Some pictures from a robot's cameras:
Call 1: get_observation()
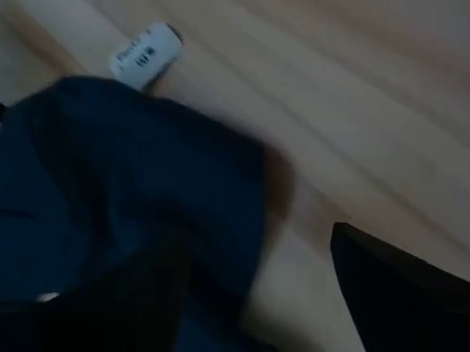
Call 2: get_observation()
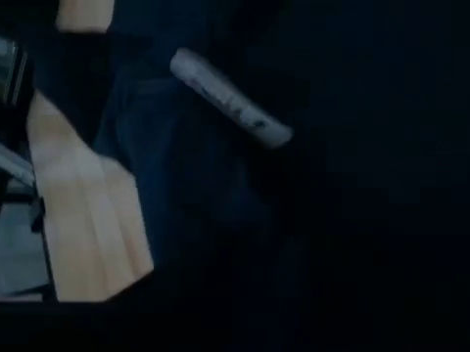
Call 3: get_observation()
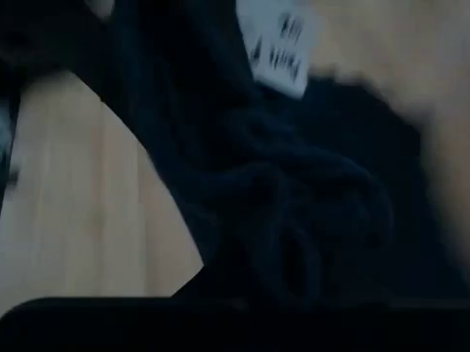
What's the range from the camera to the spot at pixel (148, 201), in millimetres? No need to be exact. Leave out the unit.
369

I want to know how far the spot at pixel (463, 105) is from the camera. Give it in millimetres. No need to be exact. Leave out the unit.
322

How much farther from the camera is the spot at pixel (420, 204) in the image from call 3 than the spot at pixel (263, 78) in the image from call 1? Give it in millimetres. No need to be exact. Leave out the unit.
91

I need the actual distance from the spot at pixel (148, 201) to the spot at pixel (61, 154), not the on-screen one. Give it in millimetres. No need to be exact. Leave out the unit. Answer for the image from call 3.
178

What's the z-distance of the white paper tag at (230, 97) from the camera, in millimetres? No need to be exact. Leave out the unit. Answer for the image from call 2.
132

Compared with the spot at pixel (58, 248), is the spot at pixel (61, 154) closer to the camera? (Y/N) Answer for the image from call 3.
N

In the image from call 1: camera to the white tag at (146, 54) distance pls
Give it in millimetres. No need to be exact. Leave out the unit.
219

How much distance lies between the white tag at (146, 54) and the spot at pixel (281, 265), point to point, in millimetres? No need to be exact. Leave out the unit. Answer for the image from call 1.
166

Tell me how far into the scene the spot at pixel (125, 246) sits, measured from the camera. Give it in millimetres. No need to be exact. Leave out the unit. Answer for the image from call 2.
254

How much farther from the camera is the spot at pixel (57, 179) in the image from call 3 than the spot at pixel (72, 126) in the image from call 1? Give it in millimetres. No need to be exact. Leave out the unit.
192

